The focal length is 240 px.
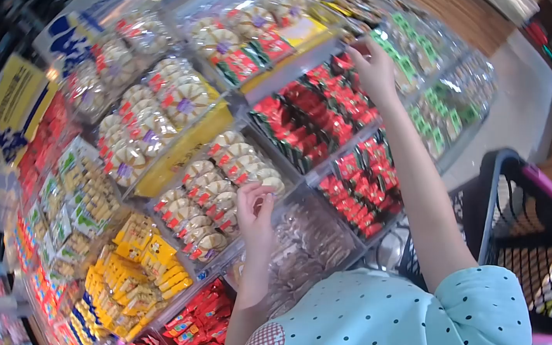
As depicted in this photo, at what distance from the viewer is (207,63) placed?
467mm

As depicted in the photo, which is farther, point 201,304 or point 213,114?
point 201,304

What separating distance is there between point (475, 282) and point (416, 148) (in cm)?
20.3

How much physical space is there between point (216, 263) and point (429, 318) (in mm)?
538

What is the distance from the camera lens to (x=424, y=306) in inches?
6.50

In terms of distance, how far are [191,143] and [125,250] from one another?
273mm

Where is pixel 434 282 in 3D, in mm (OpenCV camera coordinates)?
(186, 125, 215)

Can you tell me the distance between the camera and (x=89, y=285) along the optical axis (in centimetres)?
43.0

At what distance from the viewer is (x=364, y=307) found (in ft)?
0.665

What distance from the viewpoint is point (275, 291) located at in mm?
509

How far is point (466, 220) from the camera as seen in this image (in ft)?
1.249

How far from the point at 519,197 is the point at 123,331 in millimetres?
1066

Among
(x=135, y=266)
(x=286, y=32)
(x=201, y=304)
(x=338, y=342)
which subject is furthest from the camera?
(x=201, y=304)

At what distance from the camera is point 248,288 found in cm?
35.5

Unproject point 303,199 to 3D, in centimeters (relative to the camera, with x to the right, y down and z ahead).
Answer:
(6.2, 6.2, 55.0)

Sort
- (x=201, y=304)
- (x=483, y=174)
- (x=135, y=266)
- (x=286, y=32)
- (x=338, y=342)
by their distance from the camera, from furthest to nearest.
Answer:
(x=201, y=304), (x=286, y=32), (x=135, y=266), (x=483, y=174), (x=338, y=342)

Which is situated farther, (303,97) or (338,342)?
(303,97)

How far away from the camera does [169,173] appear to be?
50.4cm

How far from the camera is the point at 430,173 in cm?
29.0

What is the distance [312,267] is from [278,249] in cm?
9.2

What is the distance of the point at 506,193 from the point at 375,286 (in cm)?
50.9

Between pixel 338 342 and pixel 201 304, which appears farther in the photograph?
pixel 201 304

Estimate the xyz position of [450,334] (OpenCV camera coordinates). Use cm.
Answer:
(13.8, 12.6, 11.9)
